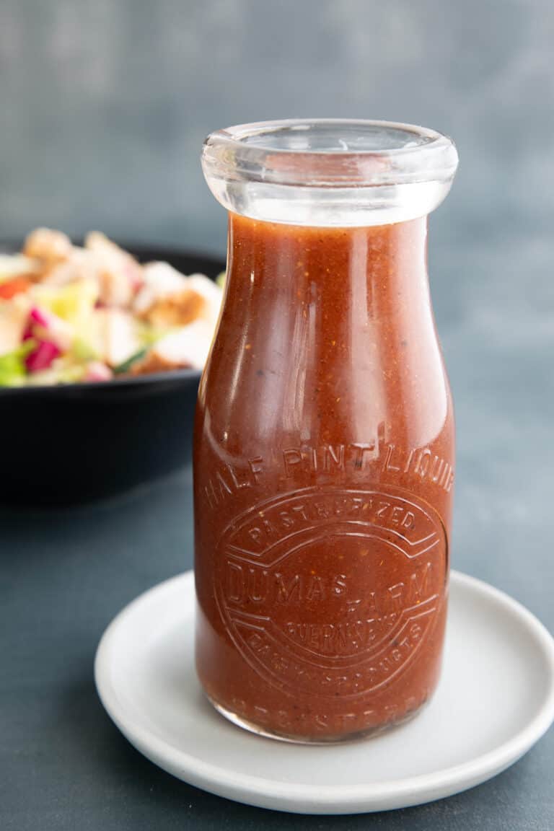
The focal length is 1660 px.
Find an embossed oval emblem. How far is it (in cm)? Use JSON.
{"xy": [331, 588], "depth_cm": 37.4}
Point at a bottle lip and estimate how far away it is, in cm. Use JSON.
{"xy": [329, 153], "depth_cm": 35.0}
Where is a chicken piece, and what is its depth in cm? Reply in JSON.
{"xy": [176, 297], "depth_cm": 57.9}
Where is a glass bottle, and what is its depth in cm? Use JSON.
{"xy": [323, 431], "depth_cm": 36.5}
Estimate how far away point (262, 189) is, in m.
0.357
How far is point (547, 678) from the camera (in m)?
0.402
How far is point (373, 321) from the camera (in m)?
0.366
